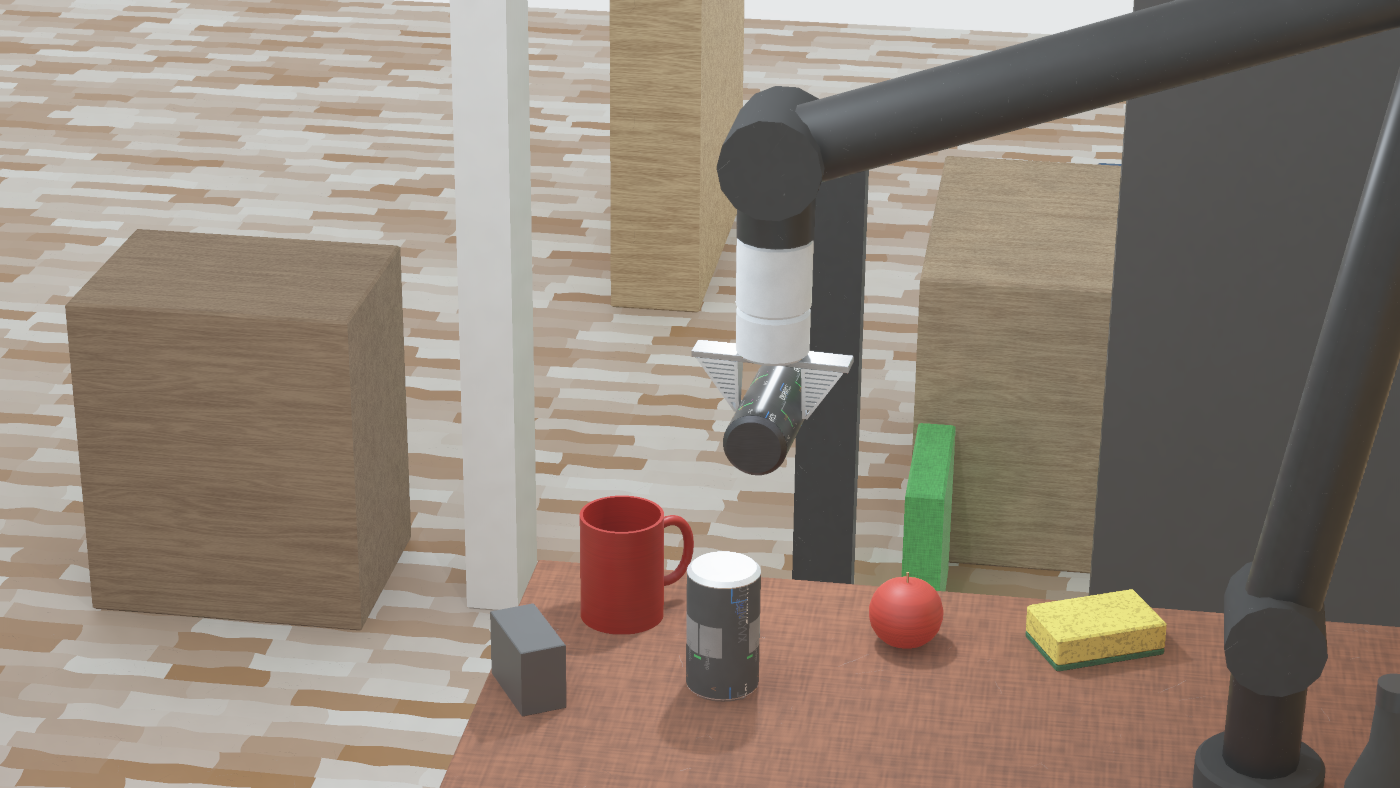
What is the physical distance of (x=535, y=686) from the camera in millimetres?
2461

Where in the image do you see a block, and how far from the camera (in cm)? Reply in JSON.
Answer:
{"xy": [528, 659], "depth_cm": 244.7}

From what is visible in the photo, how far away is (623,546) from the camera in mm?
2568

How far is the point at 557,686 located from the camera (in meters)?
2.470

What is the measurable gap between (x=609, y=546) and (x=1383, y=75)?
1219 mm

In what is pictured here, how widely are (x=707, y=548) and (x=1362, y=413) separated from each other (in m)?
2.057

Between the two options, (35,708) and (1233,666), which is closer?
(1233,666)

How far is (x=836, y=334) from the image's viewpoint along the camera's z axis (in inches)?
136.48

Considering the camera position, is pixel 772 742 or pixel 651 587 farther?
pixel 651 587

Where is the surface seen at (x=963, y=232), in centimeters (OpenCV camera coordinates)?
(39.0, -23.9, 411.1)

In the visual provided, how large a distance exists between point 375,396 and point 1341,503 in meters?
1.947

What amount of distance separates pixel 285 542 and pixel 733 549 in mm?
689

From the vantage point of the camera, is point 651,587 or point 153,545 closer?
point 651,587

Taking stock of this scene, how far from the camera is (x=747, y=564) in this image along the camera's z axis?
247.6cm

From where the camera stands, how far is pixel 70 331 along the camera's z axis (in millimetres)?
3789

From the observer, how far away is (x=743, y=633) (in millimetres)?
2469

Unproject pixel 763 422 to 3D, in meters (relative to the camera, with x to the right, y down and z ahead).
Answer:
(0.051, 0.023, 2.227)

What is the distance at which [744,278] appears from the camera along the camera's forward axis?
2.227m
